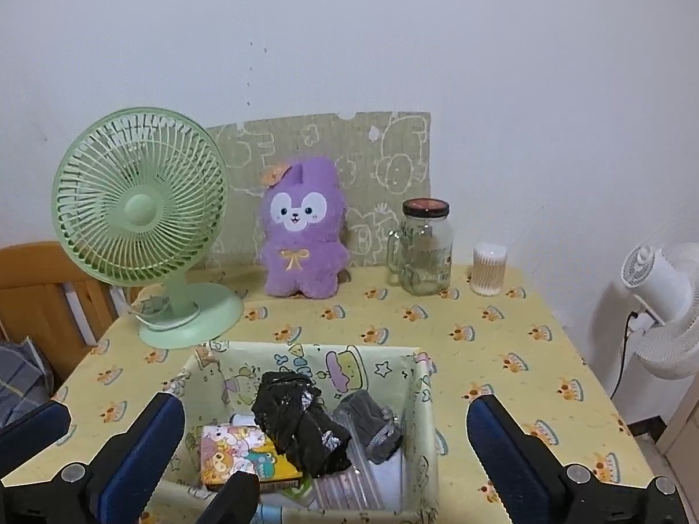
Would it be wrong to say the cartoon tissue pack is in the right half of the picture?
Yes
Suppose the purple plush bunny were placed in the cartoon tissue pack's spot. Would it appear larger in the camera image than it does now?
Yes
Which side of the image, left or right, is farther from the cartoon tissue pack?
Right
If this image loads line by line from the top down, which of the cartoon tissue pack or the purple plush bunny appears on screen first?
The purple plush bunny
